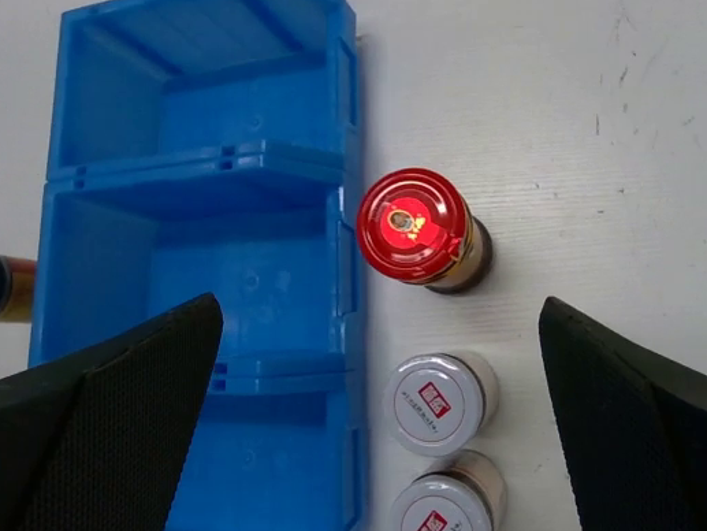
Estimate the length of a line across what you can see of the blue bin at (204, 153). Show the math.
True span ≈ 24.9 cm
Edge pixels: (39, 269), (359, 263)
Span in the image = sqrt((359 - 39)^2 + (269 - 263)^2) = 320 px
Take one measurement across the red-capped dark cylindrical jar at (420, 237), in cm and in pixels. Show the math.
True span ≈ 6.1 cm
Edge pixels: (377, 270), (465, 204)
Span in the image = sqrt((465 - 377)^2 + (270 - 204)^2) = 110 px
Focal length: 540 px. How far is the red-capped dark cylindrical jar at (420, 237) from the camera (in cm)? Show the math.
Distance = focal length * true span / span in the image = 540 * 6.1 / 110 = 29.9 cm
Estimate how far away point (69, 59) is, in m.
0.442
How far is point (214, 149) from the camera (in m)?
0.380
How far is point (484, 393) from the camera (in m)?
0.337
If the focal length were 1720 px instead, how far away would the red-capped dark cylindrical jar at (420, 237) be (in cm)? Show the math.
Distance = focal length * true span / span in the image = 1720 * 6.1 / 110 = 95.4 cm
